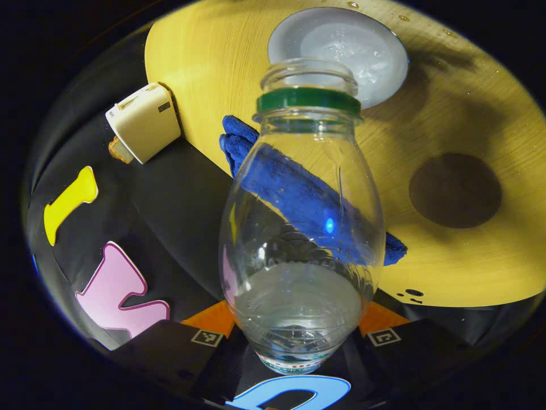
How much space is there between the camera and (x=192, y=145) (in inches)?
17.37

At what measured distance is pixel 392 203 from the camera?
0.191m

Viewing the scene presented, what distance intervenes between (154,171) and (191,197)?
0.129 metres

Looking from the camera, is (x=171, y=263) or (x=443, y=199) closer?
(x=443, y=199)

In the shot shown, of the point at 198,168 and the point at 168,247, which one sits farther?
the point at 198,168

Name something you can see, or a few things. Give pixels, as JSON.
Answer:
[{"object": "open teacup", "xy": [339, 54]}, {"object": "wooden table", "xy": [472, 114]}]

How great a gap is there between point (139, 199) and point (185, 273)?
0.720 feet

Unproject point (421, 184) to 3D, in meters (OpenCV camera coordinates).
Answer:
(0.155, -0.026, 0.144)

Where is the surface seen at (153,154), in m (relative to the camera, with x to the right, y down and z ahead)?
(-0.315, -0.150, 0.385)

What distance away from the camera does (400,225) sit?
8.05 inches

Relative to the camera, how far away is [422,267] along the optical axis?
0.739 feet

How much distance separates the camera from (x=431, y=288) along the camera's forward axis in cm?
24.4

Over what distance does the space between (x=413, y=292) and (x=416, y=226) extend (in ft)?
0.963

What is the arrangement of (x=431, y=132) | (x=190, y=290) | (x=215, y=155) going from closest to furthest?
(x=431, y=132), (x=190, y=290), (x=215, y=155)

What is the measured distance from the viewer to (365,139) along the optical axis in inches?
6.24

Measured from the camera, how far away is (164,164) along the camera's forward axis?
385 mm

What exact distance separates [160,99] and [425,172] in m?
0.530

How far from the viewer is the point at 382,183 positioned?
7.16 inches
